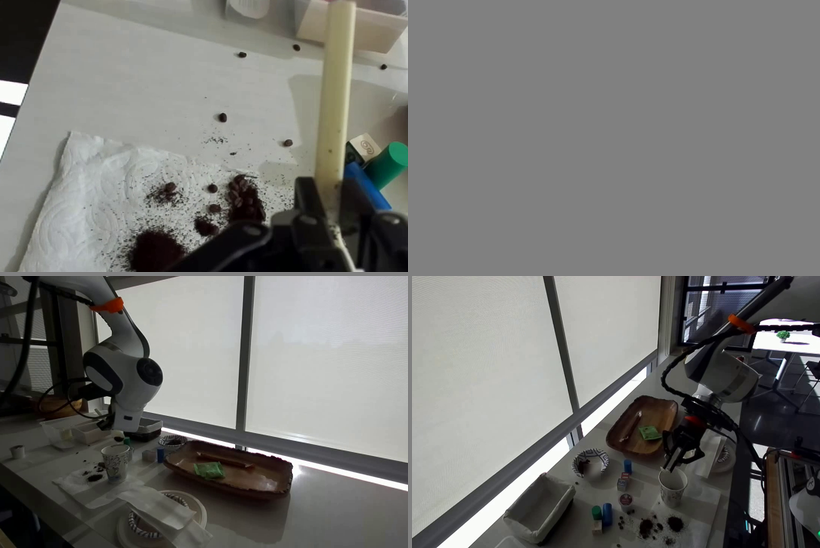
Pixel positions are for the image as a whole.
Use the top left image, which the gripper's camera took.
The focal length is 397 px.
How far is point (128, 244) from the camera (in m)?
0.317
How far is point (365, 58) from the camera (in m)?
0.556
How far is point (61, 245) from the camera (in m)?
0.300
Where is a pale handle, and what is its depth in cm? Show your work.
Location: (335, 95)
Edge pixels: (319, 105), (349, 108)
Apparent size = √((349 - 319)² + (108 - 105)²) = 30 px
True size ≈ 1.2 cm
Distance = focal length · true size / apparent size = 397 · 1.2 / 30 = 15.9 cm
